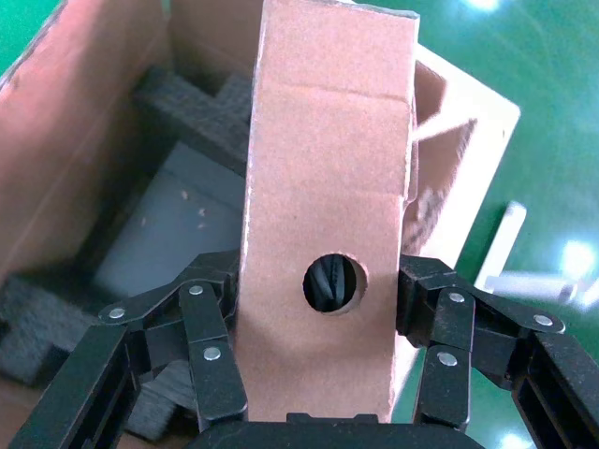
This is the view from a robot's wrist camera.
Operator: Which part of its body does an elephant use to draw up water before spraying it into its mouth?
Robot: Its trunk
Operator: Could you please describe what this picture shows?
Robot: A black gripper holds a brown cardboard piece with a round hole above an open cardboard box containing dark foam, on a shiny green surface.
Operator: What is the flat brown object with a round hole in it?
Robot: It is a piece of cardboard, apparently a flap or panel of packaging.
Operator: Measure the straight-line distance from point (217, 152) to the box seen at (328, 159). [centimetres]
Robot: 35.0
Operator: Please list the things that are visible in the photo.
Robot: Black gripper fingers, cardboard packaging, dark foam, a white object, a green surface
